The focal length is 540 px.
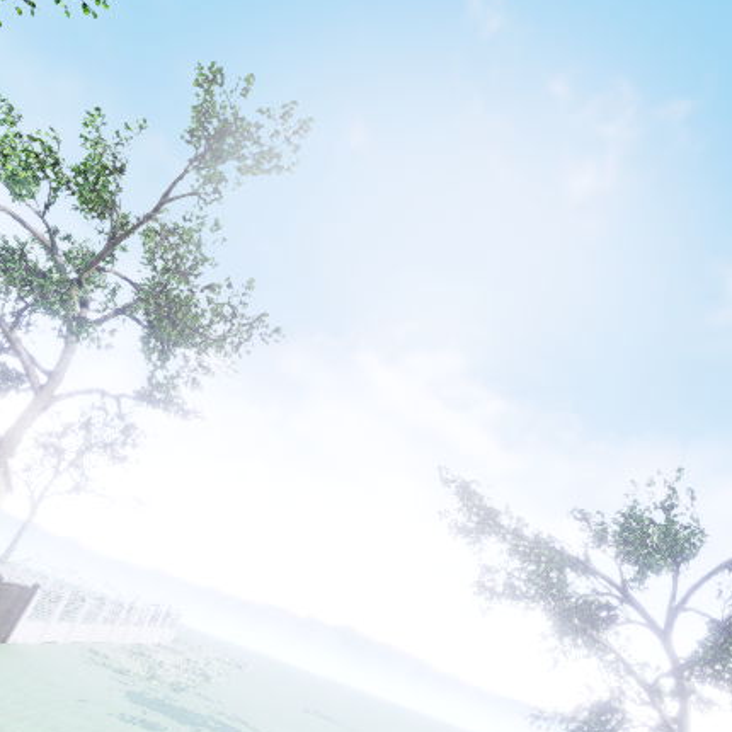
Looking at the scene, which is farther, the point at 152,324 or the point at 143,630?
the point at 143,630

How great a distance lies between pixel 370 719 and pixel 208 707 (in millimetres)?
27052

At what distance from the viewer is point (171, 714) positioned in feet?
75.8

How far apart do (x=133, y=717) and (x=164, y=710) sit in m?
3.38

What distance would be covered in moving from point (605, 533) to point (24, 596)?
82.1ft

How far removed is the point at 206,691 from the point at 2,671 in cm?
1518

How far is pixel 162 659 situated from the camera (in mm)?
37938

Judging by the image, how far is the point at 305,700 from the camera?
45391 millimetres

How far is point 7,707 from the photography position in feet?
54.7

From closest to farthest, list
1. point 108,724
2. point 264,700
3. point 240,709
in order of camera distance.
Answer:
point 108,724
point 240,709
point 264,700

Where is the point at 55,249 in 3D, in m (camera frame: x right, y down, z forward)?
(-21.39, -8.10, 39.92)

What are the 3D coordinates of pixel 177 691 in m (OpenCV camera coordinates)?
(-9.62, 17.03, 29.02)

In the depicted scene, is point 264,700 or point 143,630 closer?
point 264,700

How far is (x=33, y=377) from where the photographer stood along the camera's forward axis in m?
35.7

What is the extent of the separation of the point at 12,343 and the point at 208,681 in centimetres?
2516

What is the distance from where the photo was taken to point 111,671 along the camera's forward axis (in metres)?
28.2

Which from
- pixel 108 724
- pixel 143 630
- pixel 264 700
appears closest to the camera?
pixel 108 724

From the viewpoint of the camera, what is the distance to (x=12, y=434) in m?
34.4

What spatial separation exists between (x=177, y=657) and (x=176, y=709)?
18867 mm

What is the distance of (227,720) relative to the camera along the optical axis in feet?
83.7

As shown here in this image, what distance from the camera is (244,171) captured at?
32376 mm

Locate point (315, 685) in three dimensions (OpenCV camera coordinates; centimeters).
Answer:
(-538, 3665, 6260)
